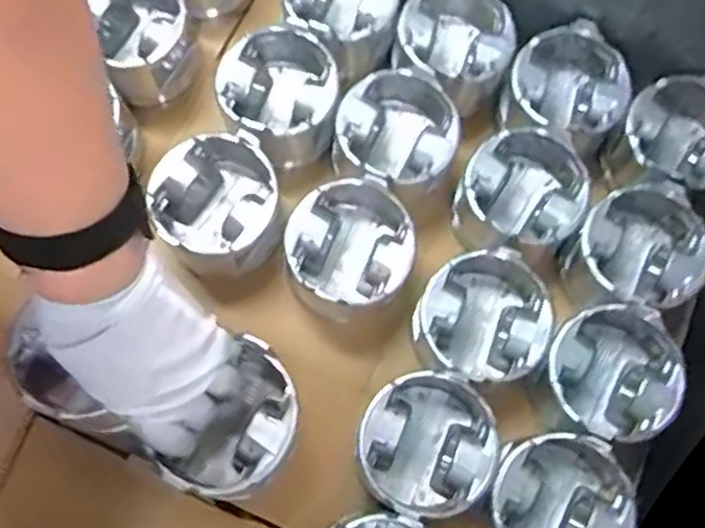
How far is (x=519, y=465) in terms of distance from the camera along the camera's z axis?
0.49m

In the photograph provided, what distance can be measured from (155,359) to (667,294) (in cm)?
38.9

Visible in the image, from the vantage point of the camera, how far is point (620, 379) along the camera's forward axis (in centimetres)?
54.6

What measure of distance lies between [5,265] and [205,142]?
24.6 centimetres

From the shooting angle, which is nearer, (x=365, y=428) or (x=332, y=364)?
(x=365, y=428)

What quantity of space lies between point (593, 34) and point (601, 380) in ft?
0.97

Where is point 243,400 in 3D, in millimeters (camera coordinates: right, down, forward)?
(-79, 99, 501)

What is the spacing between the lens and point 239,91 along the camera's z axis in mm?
569

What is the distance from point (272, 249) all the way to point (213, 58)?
0.695ft

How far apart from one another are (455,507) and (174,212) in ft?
1.02

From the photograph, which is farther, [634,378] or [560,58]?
[560,58]

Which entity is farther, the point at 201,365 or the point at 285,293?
the point at 285,293

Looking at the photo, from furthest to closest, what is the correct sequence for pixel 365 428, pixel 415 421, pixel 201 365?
pixel 415 421 → pixel 365 428 → pixel 201 365

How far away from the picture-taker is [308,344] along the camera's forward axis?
59.4cm

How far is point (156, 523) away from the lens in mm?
542

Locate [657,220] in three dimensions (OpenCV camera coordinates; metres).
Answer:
(0.263, -0.037, 0.590)

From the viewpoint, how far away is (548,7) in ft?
1.96

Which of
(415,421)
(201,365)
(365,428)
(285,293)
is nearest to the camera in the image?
(201,365)

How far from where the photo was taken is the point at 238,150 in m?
0.55

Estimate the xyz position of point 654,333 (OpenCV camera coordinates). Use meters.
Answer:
(0.232, 0.053, 0.527)

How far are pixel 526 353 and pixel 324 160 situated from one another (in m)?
0.25

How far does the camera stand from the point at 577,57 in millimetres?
636

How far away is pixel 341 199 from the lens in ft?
1.90
